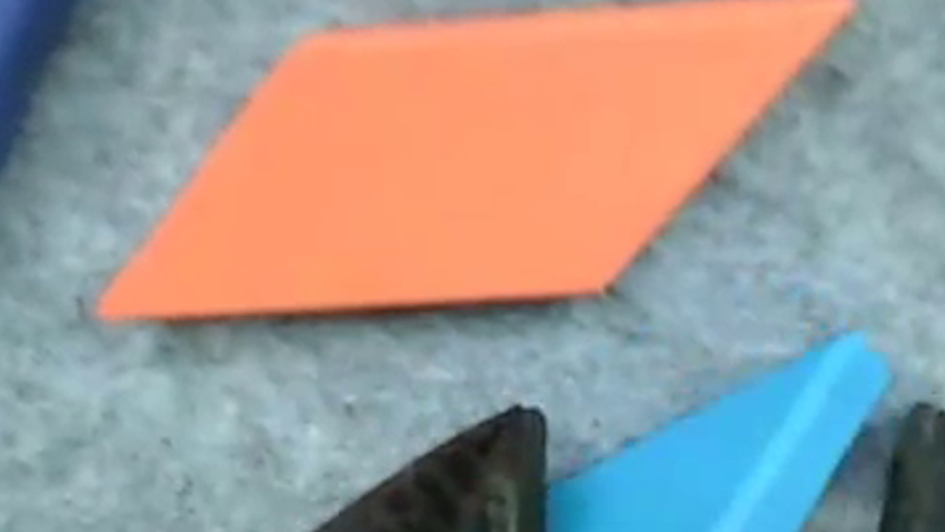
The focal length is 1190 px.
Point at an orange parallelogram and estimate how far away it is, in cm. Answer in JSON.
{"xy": [414, 165], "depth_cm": 10.7}
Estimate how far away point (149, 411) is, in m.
0.13
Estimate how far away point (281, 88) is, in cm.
10.6
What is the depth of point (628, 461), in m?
0.12
